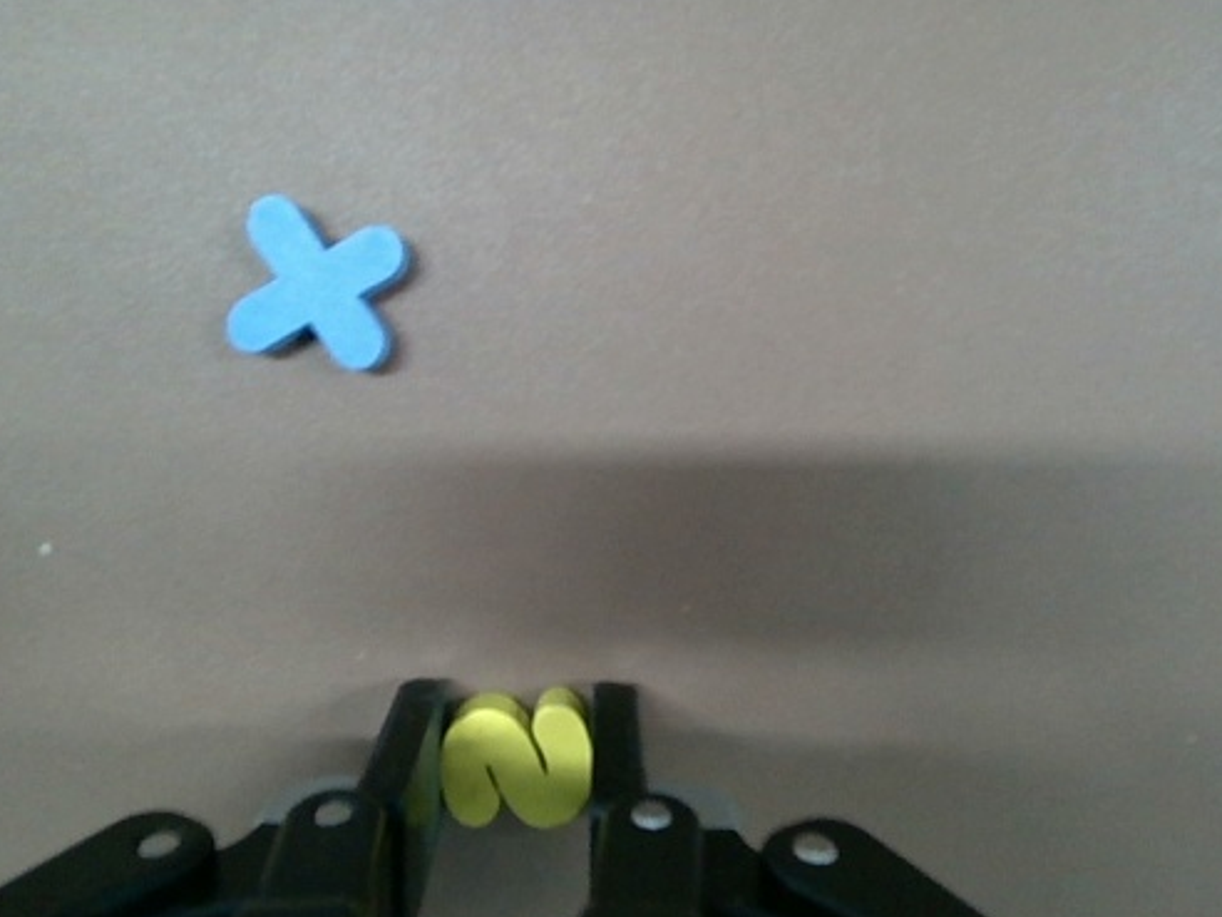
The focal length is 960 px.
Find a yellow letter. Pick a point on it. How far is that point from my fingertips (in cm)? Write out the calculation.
Where the fingertips would meet: at (521, 744), depth ≈ 16.4 cm
Yellow letter: at (497, 756), depth ≈ 14.9 cm
Forward = object depth - fingertip depth = 14.9 - 16.4 = -1.5 cm
Right of the fingertips ≈ -0.3 cm
Down from the fingertips ≈ -0.3 cm
Straight-line distance = √(forward² + right² + down²) = √((-1.5)² + (-0.3)² + (-0.3)²) = 1.6 cm
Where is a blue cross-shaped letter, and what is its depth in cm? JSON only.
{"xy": [321, 289], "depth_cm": 14.8}
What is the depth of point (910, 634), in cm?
15.8
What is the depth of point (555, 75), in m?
0.15
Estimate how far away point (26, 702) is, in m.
0.16
